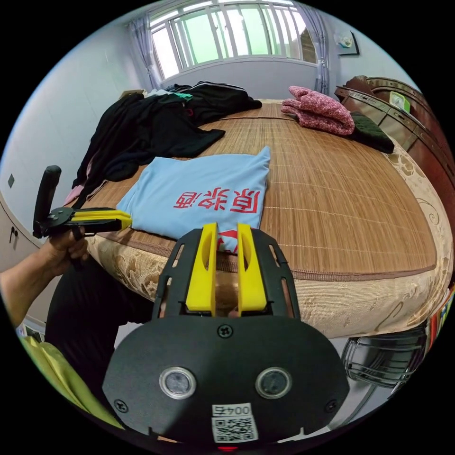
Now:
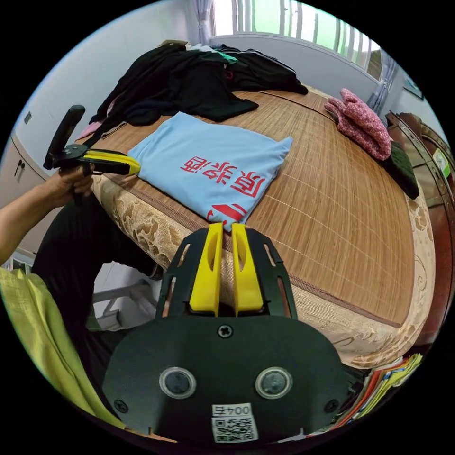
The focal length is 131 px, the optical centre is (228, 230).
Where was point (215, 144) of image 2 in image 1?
[199, 176]
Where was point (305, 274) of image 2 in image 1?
[336, 265]
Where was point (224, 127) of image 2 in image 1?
[202, 159]
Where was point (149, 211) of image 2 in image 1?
[152, 260]
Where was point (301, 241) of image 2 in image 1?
[317, 236]
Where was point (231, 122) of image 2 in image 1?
[206, 154]
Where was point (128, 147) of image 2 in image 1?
[115, 202]
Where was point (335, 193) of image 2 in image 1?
[325, 180]
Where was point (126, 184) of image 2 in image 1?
[122, 238]
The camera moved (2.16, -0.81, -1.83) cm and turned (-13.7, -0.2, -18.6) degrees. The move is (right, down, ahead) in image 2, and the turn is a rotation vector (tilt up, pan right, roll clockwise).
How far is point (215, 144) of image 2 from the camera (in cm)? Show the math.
Same point in image 1: (199, 176)
Lens distortion: too large to triangulate
Depth by eye ~ 31.0 cm
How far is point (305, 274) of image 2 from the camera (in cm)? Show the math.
Same point in image 1: (336, 265)
Lens distortion: too large to triangulate
Depth by eye ~ 21.6 cm
